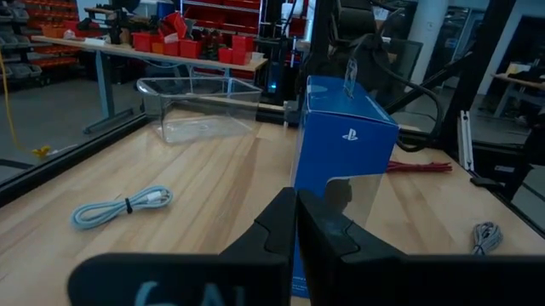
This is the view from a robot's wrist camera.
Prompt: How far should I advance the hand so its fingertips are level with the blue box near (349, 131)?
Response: 0.093 m in the pointing direction.

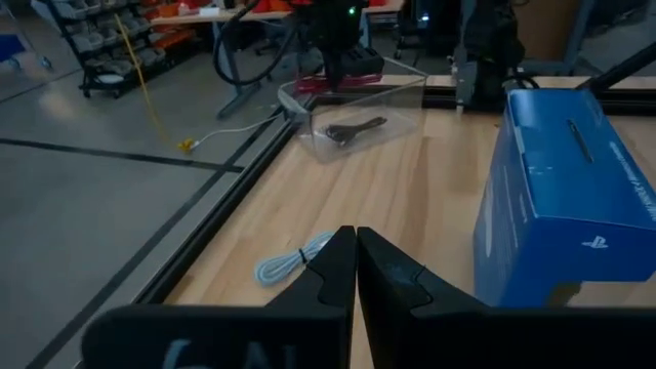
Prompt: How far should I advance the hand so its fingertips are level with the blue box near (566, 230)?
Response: 0.064 m in the pointing direction.

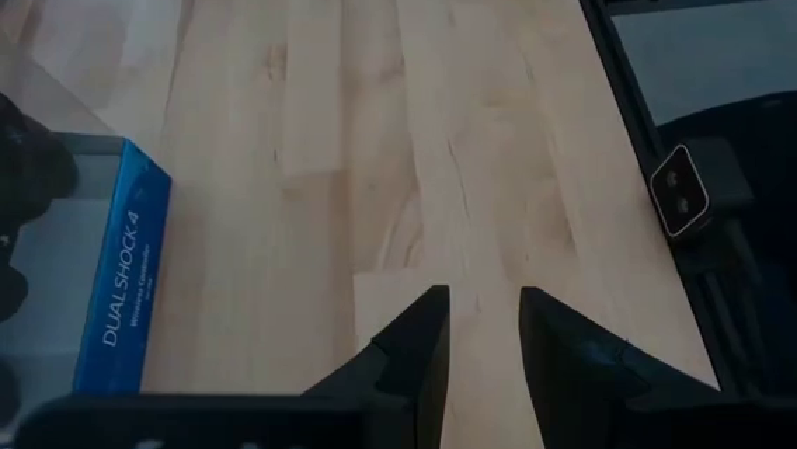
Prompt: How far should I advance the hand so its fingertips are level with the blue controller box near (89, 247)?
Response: 0.128 m in the pointing direction.

